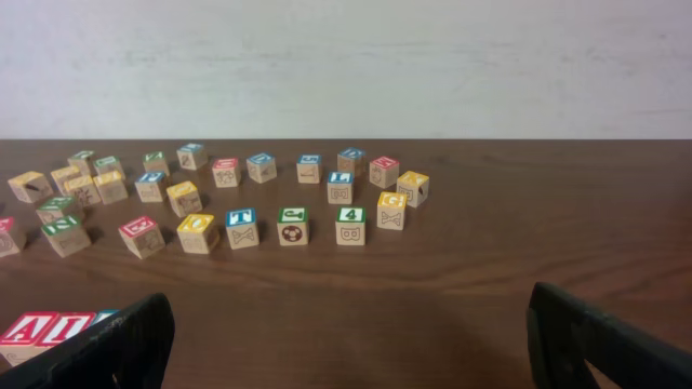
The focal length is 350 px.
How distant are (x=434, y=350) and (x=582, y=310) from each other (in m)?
0.216

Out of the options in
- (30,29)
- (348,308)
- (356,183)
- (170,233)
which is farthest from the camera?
(30,29)

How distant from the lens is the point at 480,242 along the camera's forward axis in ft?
1.227

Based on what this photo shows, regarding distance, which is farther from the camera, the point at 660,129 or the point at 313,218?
the point at 660,129

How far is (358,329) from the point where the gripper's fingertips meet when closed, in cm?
20.7

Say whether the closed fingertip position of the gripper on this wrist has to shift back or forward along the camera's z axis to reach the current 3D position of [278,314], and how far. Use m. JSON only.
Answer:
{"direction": "forward", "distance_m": 0.206}

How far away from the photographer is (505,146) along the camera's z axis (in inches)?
22.88

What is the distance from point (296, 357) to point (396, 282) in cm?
11.3

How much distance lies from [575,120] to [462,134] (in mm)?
184

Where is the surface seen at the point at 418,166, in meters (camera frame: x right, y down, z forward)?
(0.114, -0.039, 0.525)

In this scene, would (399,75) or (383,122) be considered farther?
(383,122)

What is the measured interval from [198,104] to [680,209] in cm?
70.7

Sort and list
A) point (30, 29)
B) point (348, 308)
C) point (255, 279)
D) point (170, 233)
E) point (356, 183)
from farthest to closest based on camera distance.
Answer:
point (30, 29) > point (356, 183) > point (170, 233) > point (255, 279) > point (348, 308)

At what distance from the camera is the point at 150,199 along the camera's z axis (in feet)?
1.504

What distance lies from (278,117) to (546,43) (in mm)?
439

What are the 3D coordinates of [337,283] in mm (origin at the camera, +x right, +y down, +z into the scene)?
(-4, 85, 329)

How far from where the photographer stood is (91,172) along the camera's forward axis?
0.528 meters

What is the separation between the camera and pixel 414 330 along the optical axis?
284 millimetres

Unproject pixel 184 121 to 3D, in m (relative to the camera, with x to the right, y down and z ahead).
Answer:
(-0.285, -0.129, 0.631)

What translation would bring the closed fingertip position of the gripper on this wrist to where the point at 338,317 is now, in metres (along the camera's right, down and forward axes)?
(-0.003, 0.070, 0.202)

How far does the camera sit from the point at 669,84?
54.1 centimetres

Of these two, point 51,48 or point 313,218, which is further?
point 51,48

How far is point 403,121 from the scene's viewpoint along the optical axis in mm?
602

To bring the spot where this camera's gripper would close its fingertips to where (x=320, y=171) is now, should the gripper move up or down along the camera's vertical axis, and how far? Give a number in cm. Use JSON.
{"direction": "up", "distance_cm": 6.5}

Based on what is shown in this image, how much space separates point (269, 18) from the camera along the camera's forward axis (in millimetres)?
535

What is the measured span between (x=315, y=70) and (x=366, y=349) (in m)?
0.442

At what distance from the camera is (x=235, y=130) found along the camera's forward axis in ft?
2.078
